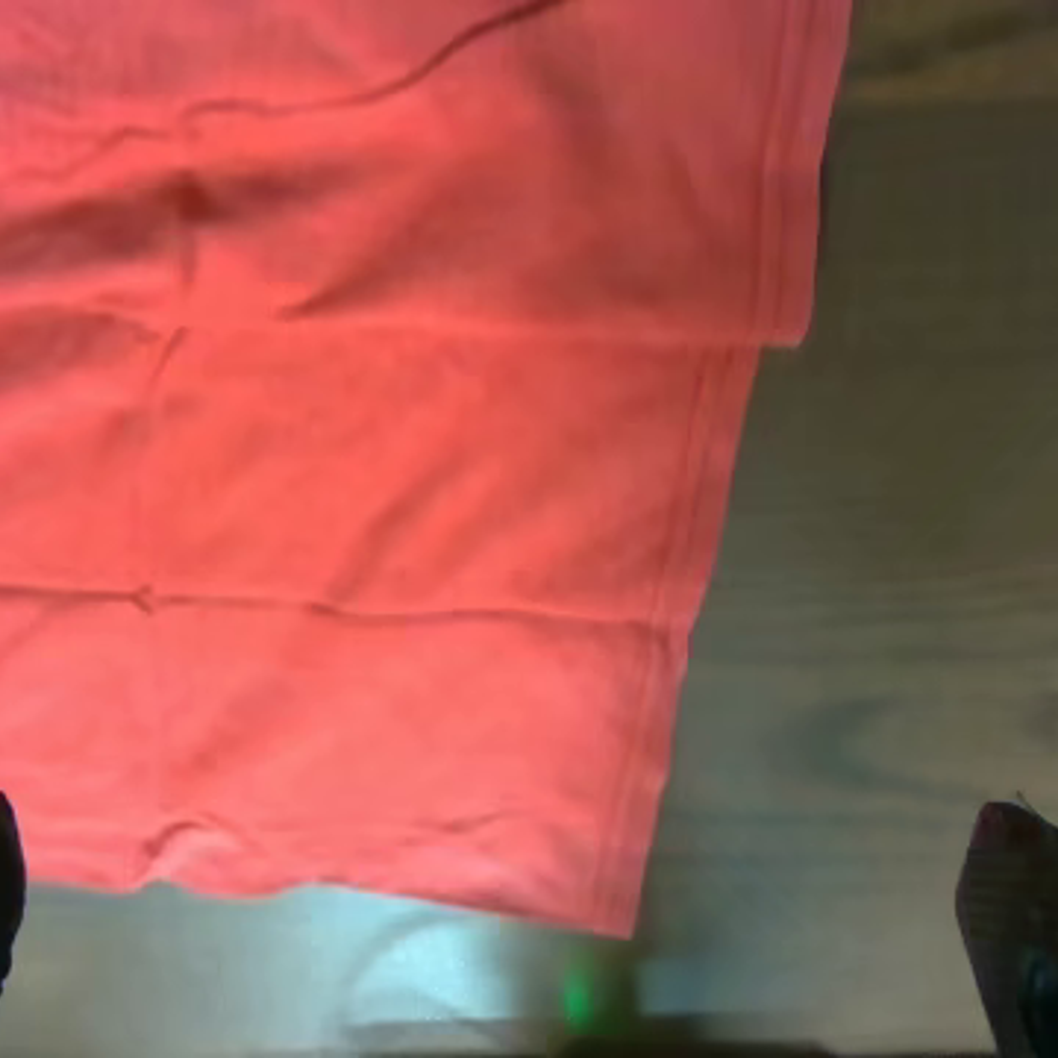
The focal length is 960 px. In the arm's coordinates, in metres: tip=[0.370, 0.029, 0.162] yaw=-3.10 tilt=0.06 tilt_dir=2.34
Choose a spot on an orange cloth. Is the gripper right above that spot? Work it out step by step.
Orange cloth: pixel (163, 336)
Going straight down, the gripper lands at: (467, 354)
Error right in the image ≈ -0.079 m
Error up in the image ≈ 0.004 m
Image right, in the arm's axes = (cos(yaw), sin(yaw)) = (cos(-3.10), sin(-3.10)) = (-0.999, -0.042)
Image up, in the arm's axes = (-sin(yaw), cos(yaw)) = (0.042, -0.999)
Move = error right × image right + error up × image up = -0.079 × (-0.999, -0.042) + 0.004 × (0.042, -0.999) = (0.079, -0.001) m
New position = tip + move = (0.370, 0.029) + (0.079, -0.001) = (0.449, 0.028) m
Length of the move = √(0.079² + (-0.001)²) = 0.079 m
Lined up (within 0.02 m)? 0.079 ≥ 0.02, so no
